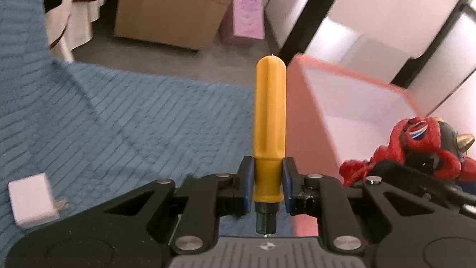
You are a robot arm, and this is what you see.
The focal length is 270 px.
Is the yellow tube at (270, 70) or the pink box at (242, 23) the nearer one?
the yellow tube
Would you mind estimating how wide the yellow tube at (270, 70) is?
approximately 19 mm
